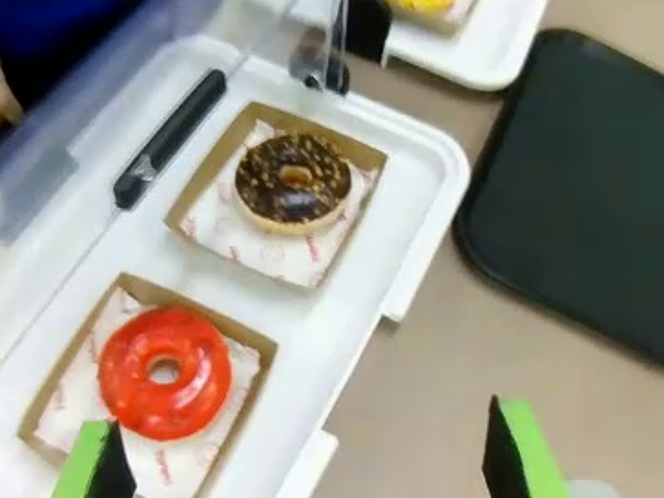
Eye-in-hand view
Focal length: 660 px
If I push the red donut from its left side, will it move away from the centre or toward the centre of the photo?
toward the centre

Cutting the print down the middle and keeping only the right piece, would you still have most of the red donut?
no

